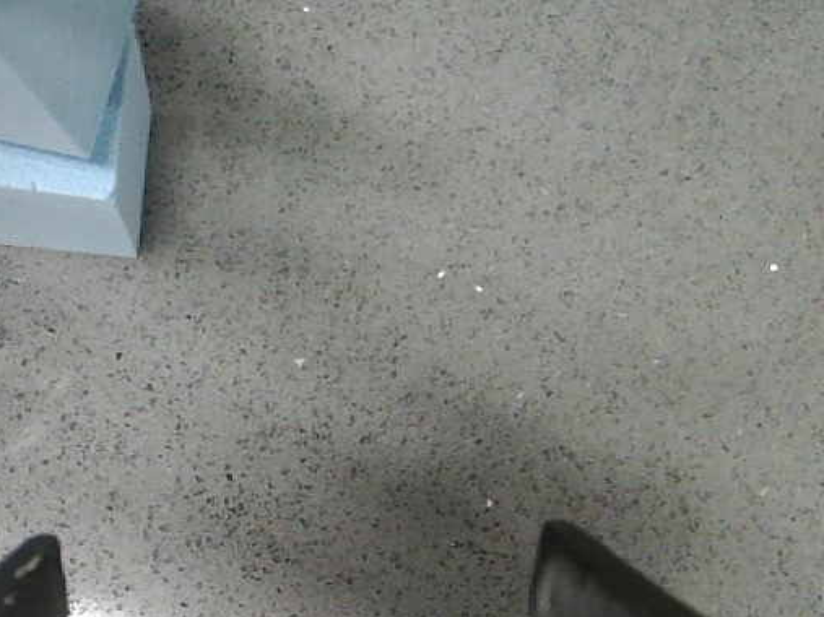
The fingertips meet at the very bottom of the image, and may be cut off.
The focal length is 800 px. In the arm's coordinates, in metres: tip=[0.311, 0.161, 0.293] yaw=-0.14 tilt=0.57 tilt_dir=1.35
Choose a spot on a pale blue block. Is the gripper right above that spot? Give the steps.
Pale blue block: at (13, 195)
Where the gripper would land: (291, 559)
Offset right in the image ≈ -0.084 m
Offset up in the image ≈ 0.112 m
Image right, in the arm's axes = (cos(yaw), sin(yaw)) = (cos(-0.14), sin(-0.14)) = (0.990, -0.140)
Image up, in the arm's axes = (-sin(yaw), cos(yaw)) = (0.140, 0.990)
Move = offset right × image right + offset up × image up = -0.084 × (0.990, -0.140) + 0.112 × (0.140, 0.990) = (-0.067, 0.123) m
Goal = tip + move = (0.311, 0.161) + (-0.067, 0.123) = (0.244, 0.284) m
Length of the move = √((-0.067)² + 0.123²) = 0.140 m
Lined up (within 0.02 m)? 0.140 ≥ 0.02, so no
